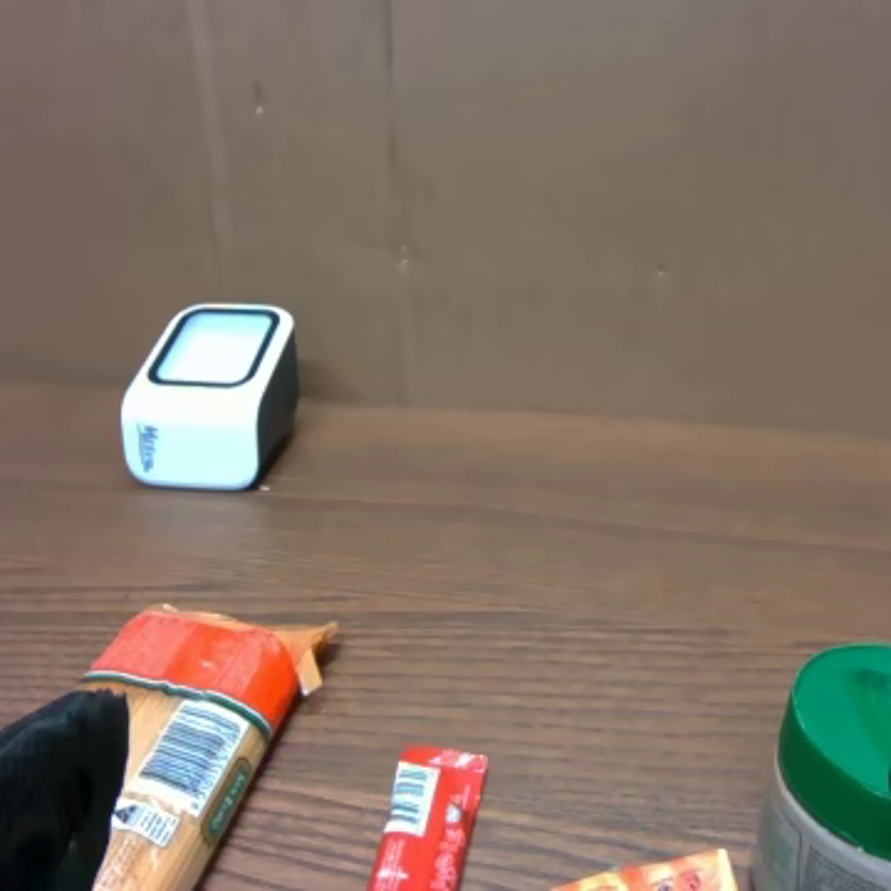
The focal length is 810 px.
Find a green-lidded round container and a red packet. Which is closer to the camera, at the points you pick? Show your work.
Green-lidded round container: pixel (862, 681), depth ≈ 24.2 cm
Red packet: pixel (439, 778), depth ≈ 30.3 cm
Comparison: 24.2 < 30.3
Closer: green-lidded round container
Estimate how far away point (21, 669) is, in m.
0.367
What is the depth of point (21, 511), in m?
0.491
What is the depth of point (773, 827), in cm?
24.8
